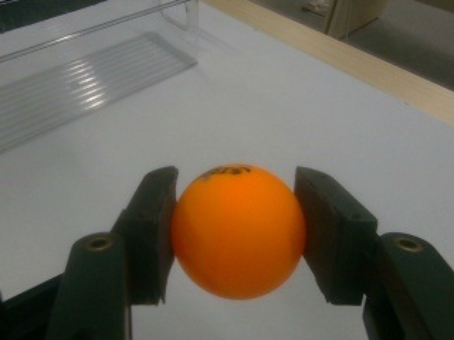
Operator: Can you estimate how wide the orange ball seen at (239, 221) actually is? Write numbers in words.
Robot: Three centimetres
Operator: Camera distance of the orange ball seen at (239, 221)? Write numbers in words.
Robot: Seven centimetres
